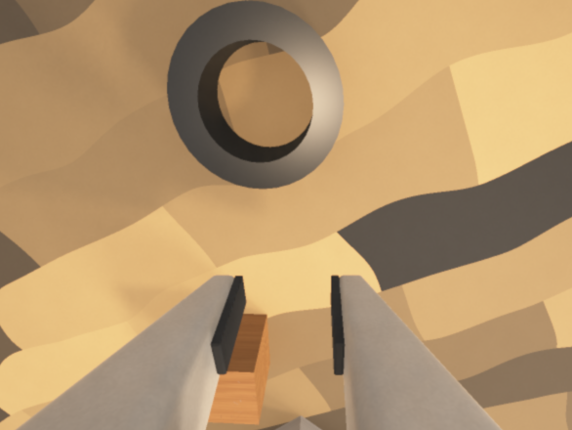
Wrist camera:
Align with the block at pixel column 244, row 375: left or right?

Hmm, left.

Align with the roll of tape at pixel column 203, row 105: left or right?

Hmm, left.

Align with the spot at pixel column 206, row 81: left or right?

Hmm, left.

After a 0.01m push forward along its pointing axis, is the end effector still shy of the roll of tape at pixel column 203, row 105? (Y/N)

Y

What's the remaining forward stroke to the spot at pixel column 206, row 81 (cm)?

Roughly 2.2cm ahead of the tips.

